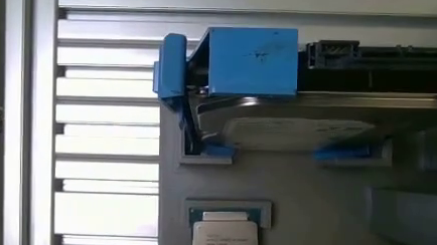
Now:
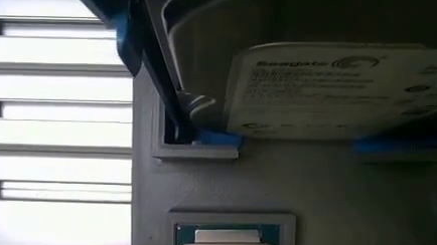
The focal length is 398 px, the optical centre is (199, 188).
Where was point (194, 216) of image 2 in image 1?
[203, 202]
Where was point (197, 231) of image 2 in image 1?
[205, 213]
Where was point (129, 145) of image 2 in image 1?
[157, 153]
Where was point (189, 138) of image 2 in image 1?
[199, 149]
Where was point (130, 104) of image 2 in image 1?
[158, 125]
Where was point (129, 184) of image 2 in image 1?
[157, 181]
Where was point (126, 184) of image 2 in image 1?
[155, 181]
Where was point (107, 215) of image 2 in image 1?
[141, 202]
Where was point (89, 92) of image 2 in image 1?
[128, 117]
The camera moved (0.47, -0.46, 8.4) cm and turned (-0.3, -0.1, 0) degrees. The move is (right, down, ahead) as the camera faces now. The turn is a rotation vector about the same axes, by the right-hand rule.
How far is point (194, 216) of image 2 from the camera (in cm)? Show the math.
Match in image 1: (203, 202)
Lens distortion: small
Corrected for the turn = (203, 202) rotated by (0.3, 0.1, 0) degrees = (204, 200)
Disparity in y = 200 − 216 = -16 px
Pixels from centre = 200 − 188 = 12 px
Depth = (focal length × move down − pixels from centre × move ahead) ÷ disparity = (398 × (-0.46) − 12 × 8.4) ÷ (-16) = (-183.08 − 100.8) ÷ (-16) = -283.88 ÷ (-16) = 17.7 cm
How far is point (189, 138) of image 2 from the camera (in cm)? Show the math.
Match in image 1: (199, 149)
Lens distortion: small
Corrected for the turn = (199, 149) rotated by (0.3, 0.1, 0) degrees = (200, 147)
Disparity in x = 200 − 189 = 11 px
Pixels from centre = 200 − 199 = 1 px
Depth = (focal length × move right − pixels from centre × move ahead) ÷ disparity = (398 × 0.47 − 1 × 8.4) ÷ 11 = (187.06 − 8.4) ÷ 11 = 178.66 ÷ 11 = 16.2 cm
